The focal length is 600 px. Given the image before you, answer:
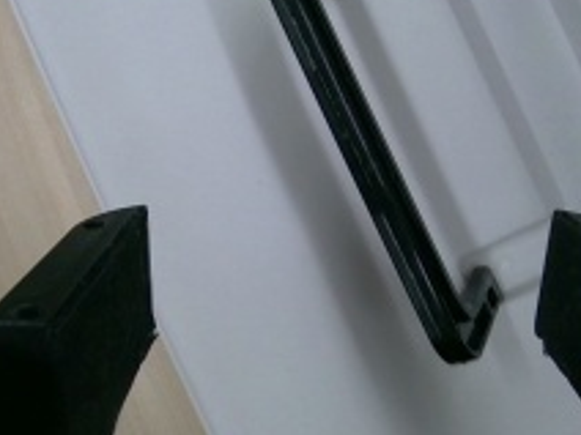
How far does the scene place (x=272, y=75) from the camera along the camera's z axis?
160 millimetres

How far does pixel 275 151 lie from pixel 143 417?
0.687 ft

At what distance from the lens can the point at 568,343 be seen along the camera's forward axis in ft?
0.311

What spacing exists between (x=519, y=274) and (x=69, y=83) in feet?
0.442

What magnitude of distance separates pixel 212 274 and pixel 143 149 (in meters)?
0.039

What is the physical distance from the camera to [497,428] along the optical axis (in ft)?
0.537

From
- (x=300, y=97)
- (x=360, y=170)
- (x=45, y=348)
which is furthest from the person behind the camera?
(x=300, y=97)

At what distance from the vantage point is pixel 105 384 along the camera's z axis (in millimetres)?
82

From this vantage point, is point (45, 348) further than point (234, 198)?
No

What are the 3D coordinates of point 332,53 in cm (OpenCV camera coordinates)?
(1.0, -3.8, 13.7)

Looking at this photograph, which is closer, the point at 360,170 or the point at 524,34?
the point at 360,170

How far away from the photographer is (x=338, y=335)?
0.162 metres

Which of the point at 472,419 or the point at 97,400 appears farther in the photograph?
the point at 472,419

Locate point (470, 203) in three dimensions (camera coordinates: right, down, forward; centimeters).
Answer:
(4.9, -0.4, 16.4)

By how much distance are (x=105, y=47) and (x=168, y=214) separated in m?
0.049

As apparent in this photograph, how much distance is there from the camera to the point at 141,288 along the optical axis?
0.098 metres

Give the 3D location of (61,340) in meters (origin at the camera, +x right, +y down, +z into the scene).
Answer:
(-0.026, 0.014, 0.068)

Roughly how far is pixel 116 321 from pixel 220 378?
8.4 centimetres

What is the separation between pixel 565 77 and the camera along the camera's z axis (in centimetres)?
16.6

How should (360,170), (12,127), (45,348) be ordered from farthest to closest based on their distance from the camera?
(12,127), (360,170), (45,348)

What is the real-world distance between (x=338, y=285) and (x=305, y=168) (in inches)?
1.30

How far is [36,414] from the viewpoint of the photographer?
6.9 cm

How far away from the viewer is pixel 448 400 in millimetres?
163
